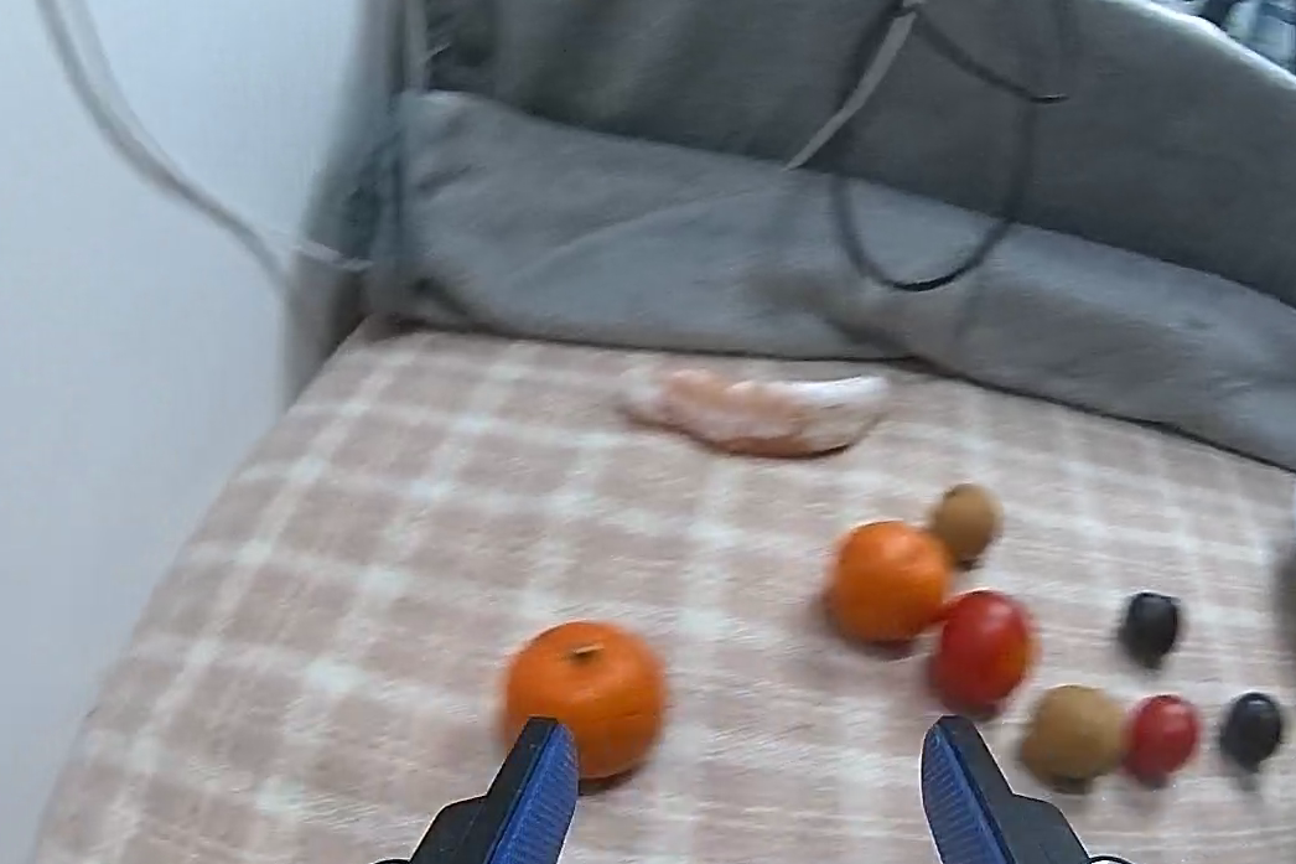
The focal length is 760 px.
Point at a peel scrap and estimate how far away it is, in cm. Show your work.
Position in the image: (752, 414)
Opposite edges: (619, 407), (881, 419)
Apparent size = √((881 - 619)² + (419 - 407)²) = 262 px
Actual size ≈ 10.1 cm
Distance from the camera = focal length × actual size / apparent size = 760 × 10.1 / 262 = 29.3 cm
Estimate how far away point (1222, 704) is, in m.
0.229
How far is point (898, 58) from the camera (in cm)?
28.8
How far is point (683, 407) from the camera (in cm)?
27.2
